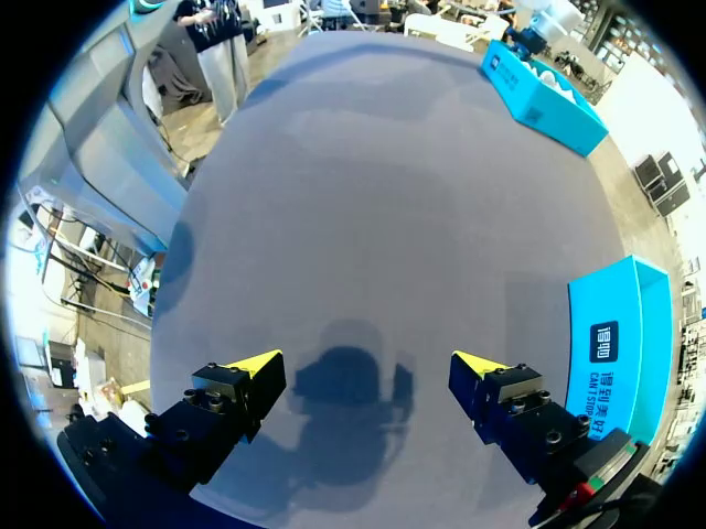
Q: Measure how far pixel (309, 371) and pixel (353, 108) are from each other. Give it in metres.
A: It comes to 0.435 m.
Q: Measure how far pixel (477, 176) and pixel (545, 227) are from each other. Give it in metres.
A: It comes to 0.148 m.
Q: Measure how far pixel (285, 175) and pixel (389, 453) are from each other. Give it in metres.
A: It comes to 0.391 m.
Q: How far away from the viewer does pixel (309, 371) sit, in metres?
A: It's roughly 0.231 m from the lens.
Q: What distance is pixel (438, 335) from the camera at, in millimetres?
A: Roughly 250 mm from the viewpoint.
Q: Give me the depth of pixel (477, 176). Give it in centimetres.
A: Its depth is about 32.2 cm.
